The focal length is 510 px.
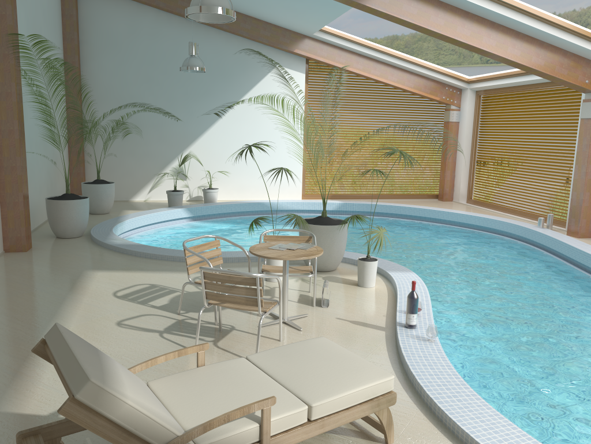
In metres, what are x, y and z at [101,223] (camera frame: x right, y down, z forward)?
(-3.52, 0.03, 9.30)

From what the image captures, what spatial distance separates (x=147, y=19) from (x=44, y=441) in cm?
1139

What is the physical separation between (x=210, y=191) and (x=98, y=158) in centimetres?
281

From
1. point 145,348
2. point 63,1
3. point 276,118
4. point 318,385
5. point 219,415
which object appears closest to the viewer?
point 219,415

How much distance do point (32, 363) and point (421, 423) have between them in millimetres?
2931

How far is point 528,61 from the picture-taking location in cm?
867

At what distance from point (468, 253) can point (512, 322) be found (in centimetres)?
350

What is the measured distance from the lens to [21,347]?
13.9ft

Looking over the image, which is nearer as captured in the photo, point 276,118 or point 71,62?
point 71,62

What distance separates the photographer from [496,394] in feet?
13.8

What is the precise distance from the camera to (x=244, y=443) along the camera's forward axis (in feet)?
7.96

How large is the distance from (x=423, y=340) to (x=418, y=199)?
35.0 feet

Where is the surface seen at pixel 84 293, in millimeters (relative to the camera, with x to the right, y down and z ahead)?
(-2325, 786, 5641)

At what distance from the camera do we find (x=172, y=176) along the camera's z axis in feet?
42.1

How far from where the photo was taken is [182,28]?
12280mm

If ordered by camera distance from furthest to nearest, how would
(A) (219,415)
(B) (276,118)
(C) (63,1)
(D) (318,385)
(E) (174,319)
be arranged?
(B) (276,118)
(C) (63,1)
(E) (174,319)
(D) (318,385)
(A) (219,415)

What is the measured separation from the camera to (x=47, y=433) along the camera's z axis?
2569mm

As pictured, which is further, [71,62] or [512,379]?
[71,62]

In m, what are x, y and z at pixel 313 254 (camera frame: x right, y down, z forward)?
(0.16, 0.30, 4.66)

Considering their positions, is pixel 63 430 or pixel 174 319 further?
pixel 174 319

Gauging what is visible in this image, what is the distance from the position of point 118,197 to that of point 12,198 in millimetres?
5420

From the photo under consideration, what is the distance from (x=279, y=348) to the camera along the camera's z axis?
3307mm

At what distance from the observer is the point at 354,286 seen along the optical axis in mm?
6169
